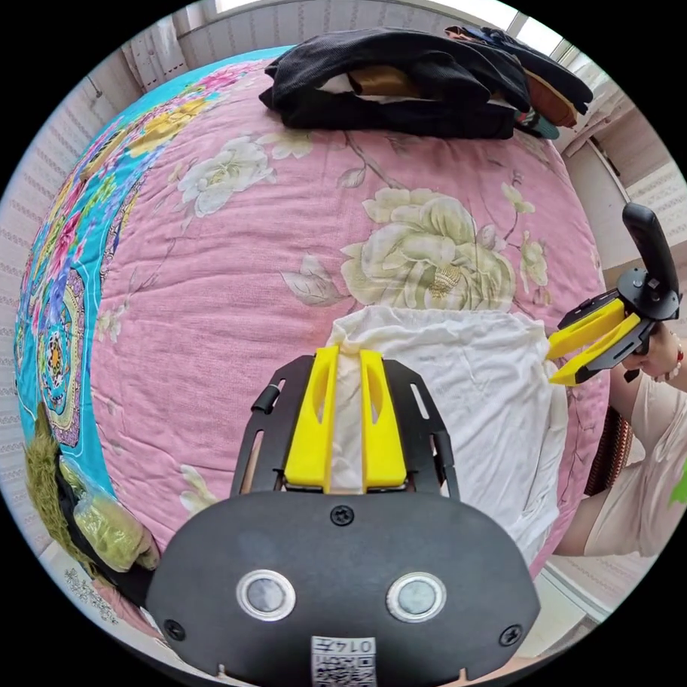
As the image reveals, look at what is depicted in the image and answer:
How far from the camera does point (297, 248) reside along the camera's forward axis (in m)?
0.182

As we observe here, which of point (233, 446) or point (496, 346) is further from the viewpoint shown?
point (496, 346)

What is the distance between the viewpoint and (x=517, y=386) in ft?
0.592

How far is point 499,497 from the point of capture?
0.562 feet

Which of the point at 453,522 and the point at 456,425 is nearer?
the point at 453,522

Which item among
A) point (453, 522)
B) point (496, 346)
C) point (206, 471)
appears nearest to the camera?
point (453, 522)

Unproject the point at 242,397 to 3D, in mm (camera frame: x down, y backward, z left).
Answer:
(46, -169, 89)

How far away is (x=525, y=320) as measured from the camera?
0.185 metres

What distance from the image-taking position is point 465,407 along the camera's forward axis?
0.604 ft

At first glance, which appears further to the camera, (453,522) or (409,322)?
(409,322)

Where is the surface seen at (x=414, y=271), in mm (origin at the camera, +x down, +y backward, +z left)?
(-70, -192, -69)

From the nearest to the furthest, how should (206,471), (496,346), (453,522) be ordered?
(453,522), (206,471), (496,346)

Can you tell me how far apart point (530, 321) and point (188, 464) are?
40.3cm

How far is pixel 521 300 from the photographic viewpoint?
0.627ft

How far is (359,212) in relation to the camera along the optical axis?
190mm

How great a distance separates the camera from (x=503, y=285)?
19.2 centimetres

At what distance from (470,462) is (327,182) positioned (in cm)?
33.3

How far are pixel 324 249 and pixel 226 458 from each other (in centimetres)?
21.6

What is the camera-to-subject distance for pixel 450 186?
0.651 ft

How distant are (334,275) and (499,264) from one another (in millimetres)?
189

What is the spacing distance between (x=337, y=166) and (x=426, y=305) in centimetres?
18.4

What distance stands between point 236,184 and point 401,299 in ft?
0.729

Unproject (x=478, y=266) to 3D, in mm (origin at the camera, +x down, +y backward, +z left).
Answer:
(-85, -193, -146)
